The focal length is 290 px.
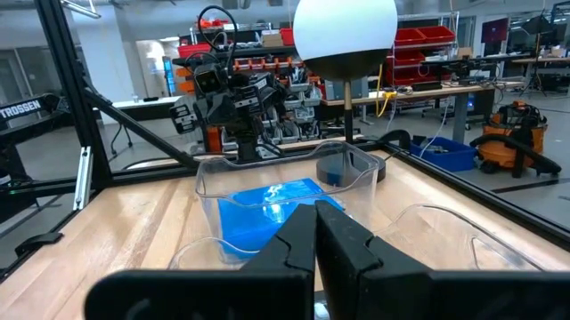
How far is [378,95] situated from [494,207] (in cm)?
191.9

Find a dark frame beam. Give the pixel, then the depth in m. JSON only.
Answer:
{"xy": [81, 107], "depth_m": 0.625}

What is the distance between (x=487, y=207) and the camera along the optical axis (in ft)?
1.50

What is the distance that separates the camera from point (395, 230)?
426 millimetres

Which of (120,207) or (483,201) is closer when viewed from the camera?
(483,201)

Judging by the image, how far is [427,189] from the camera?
0.54 meters

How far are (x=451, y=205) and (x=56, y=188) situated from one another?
841 mm

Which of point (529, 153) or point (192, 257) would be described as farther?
point (529, 153)

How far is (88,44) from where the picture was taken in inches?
152.26

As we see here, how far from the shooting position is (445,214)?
0.45 m

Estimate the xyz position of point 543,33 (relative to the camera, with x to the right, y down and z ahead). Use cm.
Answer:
(322.1, -161.6, 359.7)

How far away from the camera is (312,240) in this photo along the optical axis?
0.240 ft

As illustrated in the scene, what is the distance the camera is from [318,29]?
1.792 ft

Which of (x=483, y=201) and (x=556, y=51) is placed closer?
(x=483, y=201)

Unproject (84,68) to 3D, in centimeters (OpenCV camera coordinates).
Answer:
(-44.1, -20.4, 62.6)

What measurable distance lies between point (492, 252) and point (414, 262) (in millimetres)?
388

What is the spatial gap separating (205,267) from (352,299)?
1.189 feet

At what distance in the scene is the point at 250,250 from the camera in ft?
1.27
